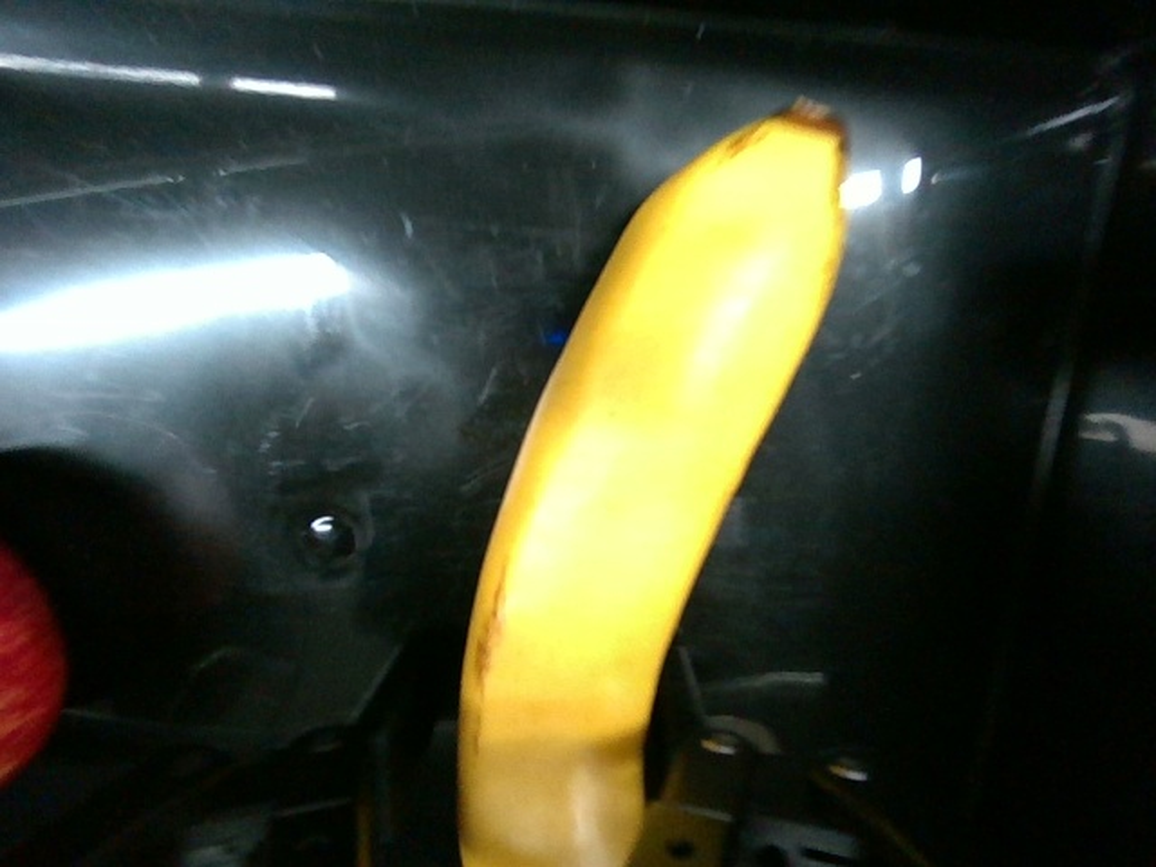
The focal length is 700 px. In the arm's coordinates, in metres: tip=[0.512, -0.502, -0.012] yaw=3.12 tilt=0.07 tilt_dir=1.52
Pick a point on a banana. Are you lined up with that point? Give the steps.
Banana: pixel (631, 524)
Spot straight below the gripper: (539, 705)
Error right in the image ≈ 0.019 m
Error up in the image ≈ 0.055 m
Image right, in the arm's axes = (cos(yaw), sin(yaw)) = (cos(3.12), sin(3.12)) = (-1.000, 0.022)
Image up, in the arm's axes = (-sin(yaw), cos(yaw)) = (-0.022, -1.000)
Move = error right × image right + error up × image up = 0.019 × (-1.000, 0.022) + 0.055 × (-0.022, -1.000) = (-0.020, -0.055) m
New position = tip + move = (0.512, -0.502) + (-0.020, -0.055) = (0.492, -0.557) m
Distance to move = √((-0.020)² + (-0.055)²) = 0.059 m
Lined up (within 0.02 m)? 0.059 ≥ 0.02, so no
